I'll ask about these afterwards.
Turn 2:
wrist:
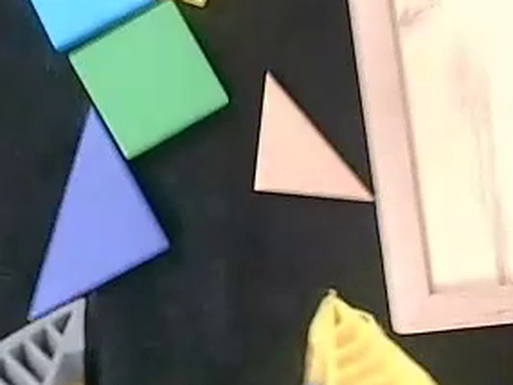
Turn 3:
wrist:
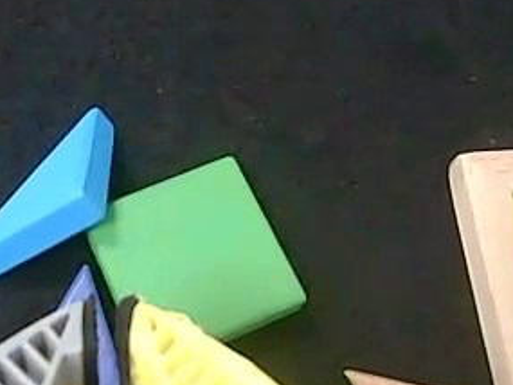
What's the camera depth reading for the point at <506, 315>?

175 millimetres

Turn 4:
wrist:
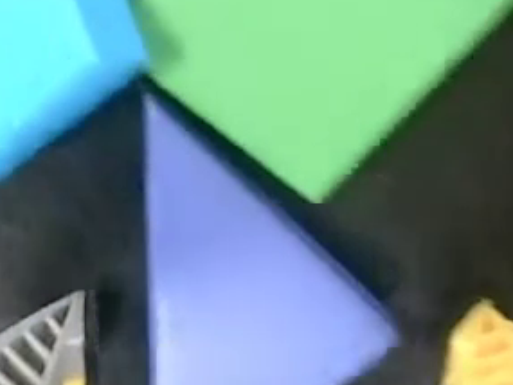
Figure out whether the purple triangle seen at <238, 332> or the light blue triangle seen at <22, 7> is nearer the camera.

The light blue triangle

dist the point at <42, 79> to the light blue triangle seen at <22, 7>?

8 millimetres

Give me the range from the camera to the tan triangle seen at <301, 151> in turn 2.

246 millimetres

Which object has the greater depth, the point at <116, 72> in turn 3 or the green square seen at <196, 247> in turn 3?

The point at <116, 72> in turn 3

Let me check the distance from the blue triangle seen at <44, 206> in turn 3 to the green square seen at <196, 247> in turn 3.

32 millimetres

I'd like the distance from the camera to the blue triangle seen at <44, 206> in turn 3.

159 millimetres

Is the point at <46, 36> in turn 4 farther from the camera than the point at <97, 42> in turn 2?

No

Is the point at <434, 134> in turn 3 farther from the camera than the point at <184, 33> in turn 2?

No

